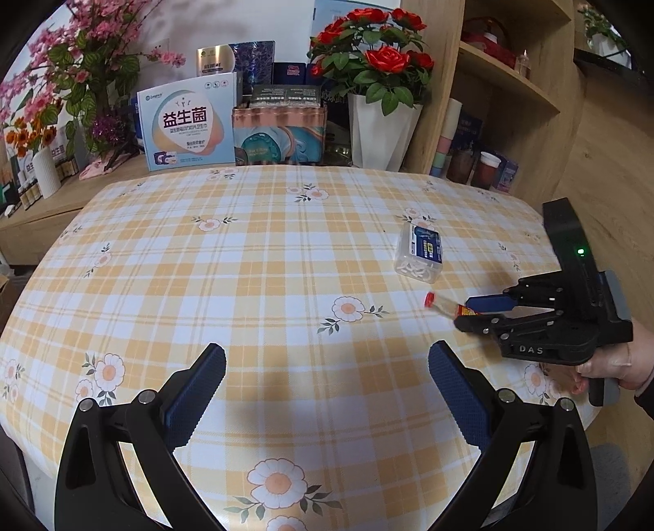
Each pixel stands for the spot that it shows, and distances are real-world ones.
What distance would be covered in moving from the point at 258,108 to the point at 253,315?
16.60 inches

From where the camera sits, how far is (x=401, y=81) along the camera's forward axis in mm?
390

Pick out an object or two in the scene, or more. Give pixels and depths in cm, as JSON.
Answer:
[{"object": "worktop", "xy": [245, 286], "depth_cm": 24.4}]

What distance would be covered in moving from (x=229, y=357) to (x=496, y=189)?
34.64 inches

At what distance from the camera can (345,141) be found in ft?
2.32

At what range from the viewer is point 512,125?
0.58 metres

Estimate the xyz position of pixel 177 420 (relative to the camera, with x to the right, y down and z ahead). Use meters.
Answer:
(-0.049, 0.050, 0.062)

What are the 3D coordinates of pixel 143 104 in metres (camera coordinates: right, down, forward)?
(-0.452, -0.416, 0.394)

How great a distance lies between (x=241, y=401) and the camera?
0.16 meters

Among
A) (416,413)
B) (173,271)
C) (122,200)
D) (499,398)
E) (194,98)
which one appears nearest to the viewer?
(499,398)

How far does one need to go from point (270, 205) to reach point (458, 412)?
34.7cm

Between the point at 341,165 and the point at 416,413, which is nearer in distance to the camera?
the point at 416,413

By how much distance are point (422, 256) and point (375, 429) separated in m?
0.18

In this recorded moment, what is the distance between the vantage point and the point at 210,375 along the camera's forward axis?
0.09m

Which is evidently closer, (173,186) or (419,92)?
(173,186)

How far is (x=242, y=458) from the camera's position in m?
0.13

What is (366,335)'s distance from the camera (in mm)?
217

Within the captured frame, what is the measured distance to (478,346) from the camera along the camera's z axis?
0.701ft
